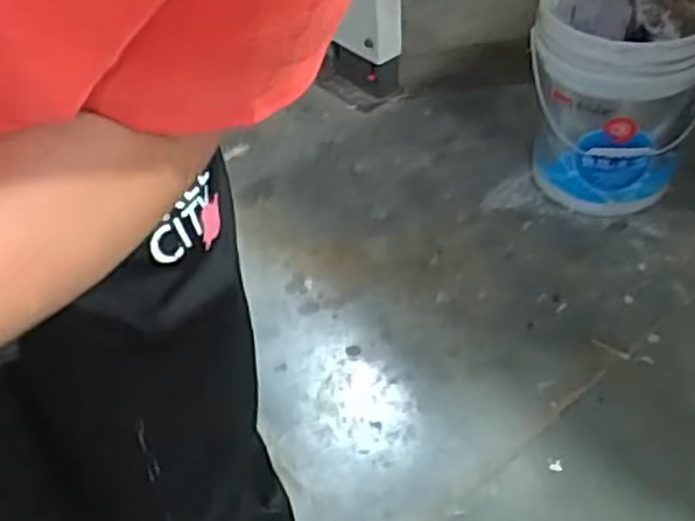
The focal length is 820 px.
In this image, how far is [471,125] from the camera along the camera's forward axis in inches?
74.01

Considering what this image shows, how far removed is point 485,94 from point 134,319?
1550 mm

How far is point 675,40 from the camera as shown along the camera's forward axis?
4.395 feet

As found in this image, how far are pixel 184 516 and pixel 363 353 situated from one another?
0.757 m

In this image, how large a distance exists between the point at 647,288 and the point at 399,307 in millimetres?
416

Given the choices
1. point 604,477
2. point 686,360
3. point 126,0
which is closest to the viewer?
point 126,0

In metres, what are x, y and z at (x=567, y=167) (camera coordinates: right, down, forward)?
(0.401, -0.170, 1.476)

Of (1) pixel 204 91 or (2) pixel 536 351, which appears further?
(2) pixel 536 351

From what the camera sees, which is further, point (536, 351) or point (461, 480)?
point (536, 351)

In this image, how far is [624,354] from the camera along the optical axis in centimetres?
129.6

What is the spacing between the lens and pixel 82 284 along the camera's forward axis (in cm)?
31.1

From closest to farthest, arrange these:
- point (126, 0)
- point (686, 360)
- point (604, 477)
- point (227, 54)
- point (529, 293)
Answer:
point (126, 0) < point (227, 54) < point (604, 477) < point (686, 360) < point (529, 293)

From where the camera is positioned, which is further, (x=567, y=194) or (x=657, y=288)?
(x=567, y=194)

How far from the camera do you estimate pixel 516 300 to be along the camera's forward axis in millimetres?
1442

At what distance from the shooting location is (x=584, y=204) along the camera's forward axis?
149.9 centimetres

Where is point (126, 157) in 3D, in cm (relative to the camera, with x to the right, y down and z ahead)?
(-8.1, -3.8, 30.4)

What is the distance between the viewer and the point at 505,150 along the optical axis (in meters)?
1.753

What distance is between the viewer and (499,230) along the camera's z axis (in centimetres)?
143.6

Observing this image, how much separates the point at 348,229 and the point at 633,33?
25.59 inches

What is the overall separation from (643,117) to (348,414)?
2.234 ft

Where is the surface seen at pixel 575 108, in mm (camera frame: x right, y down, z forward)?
(398, -264, 1407)

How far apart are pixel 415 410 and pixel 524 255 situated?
0.402 m

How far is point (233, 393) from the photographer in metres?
0.605
